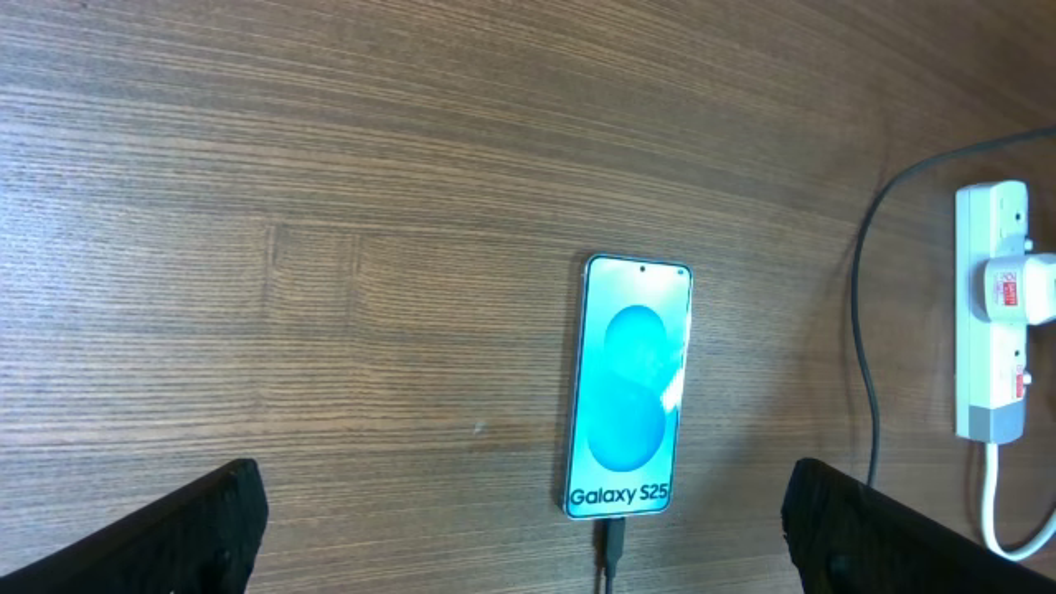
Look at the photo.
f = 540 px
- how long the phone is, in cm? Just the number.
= 14.5
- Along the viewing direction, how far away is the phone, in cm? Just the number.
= 30.0
